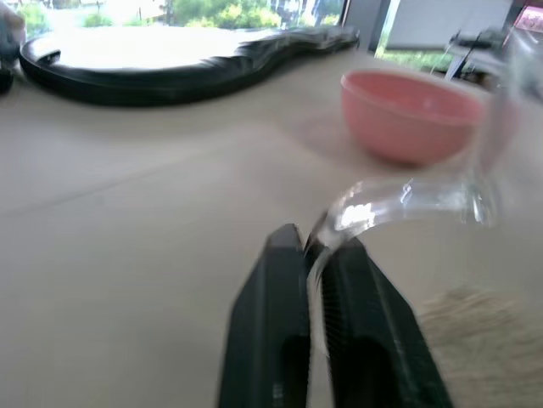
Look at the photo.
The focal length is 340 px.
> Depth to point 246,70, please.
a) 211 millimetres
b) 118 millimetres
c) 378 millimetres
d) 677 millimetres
c
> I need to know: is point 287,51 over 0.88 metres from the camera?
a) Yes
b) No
b
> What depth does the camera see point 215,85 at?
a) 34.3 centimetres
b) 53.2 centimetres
a
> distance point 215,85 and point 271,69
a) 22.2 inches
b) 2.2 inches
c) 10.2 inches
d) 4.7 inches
d
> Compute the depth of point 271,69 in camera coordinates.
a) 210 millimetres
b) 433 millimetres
b
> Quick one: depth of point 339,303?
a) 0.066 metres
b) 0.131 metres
a
